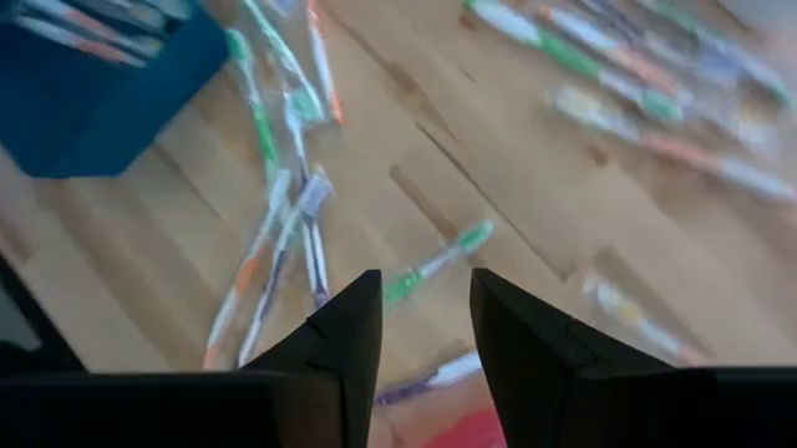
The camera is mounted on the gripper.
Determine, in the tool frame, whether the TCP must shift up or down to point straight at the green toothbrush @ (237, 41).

up

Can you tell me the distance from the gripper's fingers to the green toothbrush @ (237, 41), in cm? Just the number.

31.3

